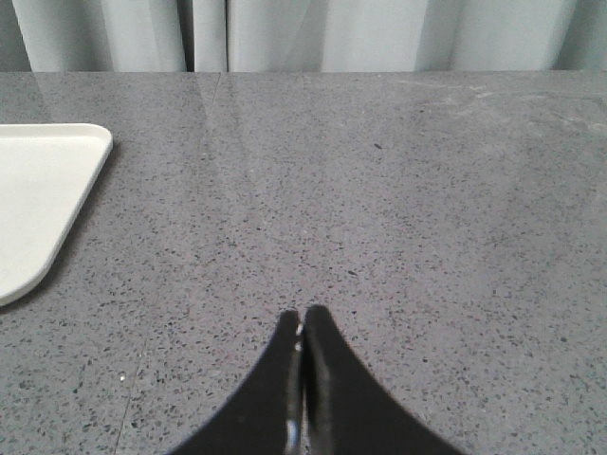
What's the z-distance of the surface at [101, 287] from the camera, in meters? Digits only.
0.294
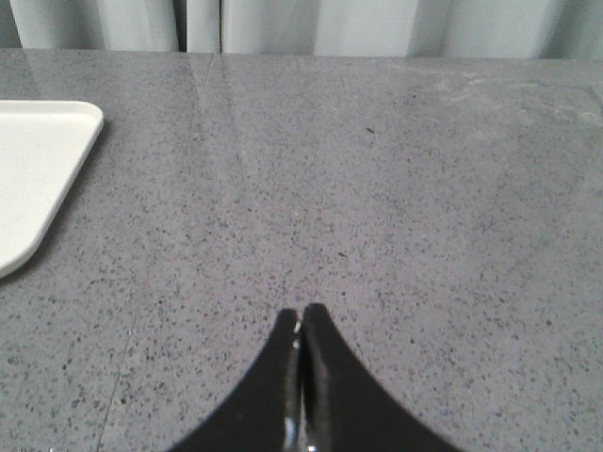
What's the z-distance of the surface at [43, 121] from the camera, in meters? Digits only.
0.420
